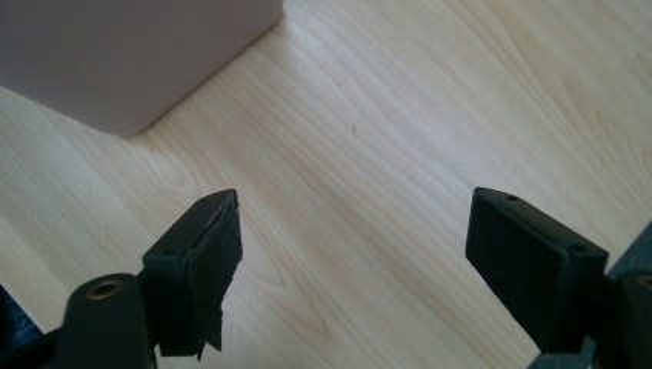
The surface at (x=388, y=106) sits twenty-three centimetres from the camera.
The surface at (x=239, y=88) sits twenty-three centimetres from the camera.
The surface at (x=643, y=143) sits twenty-three centimetres from the camera.
